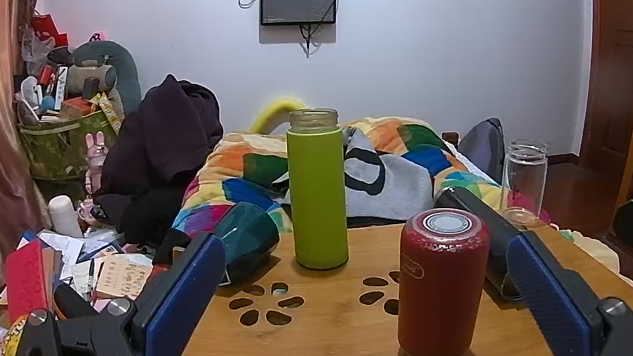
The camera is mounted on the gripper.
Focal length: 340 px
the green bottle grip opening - 6.1 centimetres
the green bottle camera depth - 34.6 centimetres
